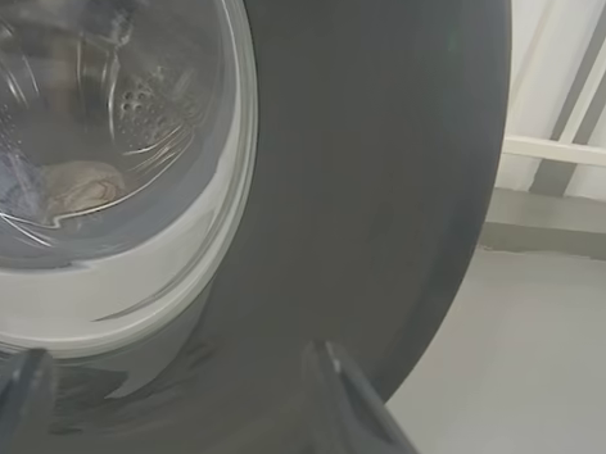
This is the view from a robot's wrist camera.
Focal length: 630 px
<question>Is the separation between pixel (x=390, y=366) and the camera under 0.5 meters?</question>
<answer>yes</answer>
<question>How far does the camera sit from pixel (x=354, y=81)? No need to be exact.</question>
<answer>around 0.25 meters</answer>
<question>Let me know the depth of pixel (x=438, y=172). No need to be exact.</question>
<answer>around 0.24 meters</answer>
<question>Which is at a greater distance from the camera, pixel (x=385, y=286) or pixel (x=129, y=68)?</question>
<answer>pixel (x=129, y=68)</answer>
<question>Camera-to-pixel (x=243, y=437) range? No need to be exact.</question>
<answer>around 0.31 meters</answer>
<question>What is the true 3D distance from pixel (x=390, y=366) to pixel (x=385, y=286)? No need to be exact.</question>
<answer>around 0.04 meters</answer>
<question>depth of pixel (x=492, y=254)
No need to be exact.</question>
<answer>around 1.57 meters</answer>
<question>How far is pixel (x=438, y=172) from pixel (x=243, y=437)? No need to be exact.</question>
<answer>around 0.16 meters</answer>
